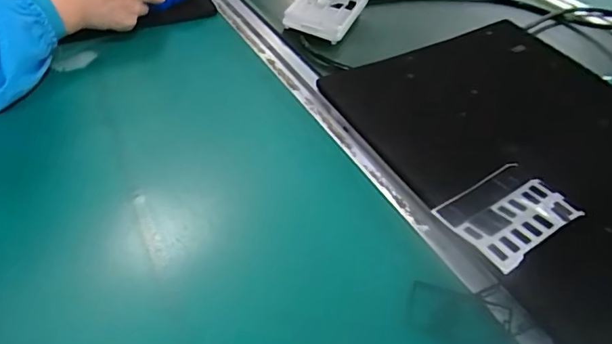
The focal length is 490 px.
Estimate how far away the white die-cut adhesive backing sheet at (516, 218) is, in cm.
36.6
